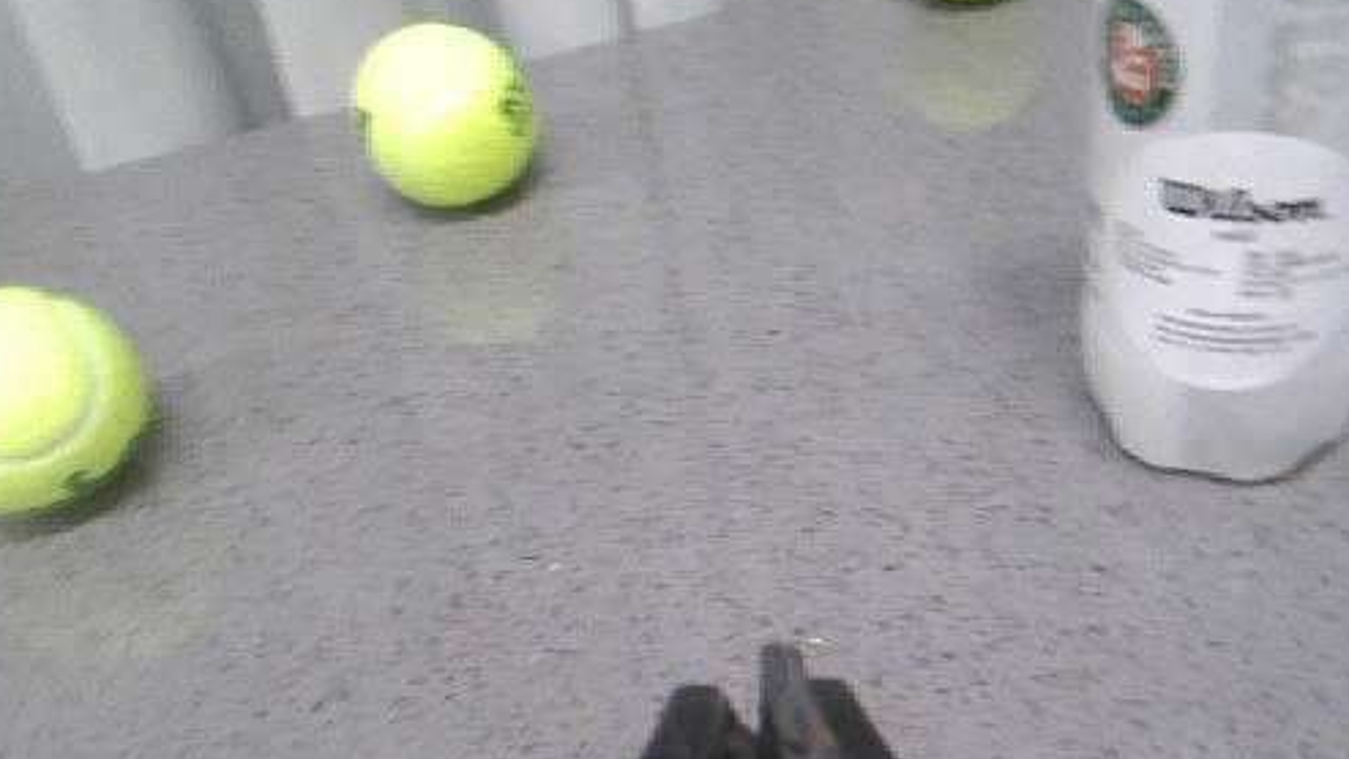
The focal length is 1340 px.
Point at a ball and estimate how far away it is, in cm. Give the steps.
Location: (15, 389)
Endpoints: (16, 288), (16, 511)
Size in the image = 511 − 288 = 223 px
Real size ≈ 6.2 cm
Distance from the camera = focal length × real size ÷ size in the image = 1340 × 6.2 ÷ 223 = 37.3 cm
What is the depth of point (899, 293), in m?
0.432
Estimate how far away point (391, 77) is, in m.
0.475
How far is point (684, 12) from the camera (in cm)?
63.7
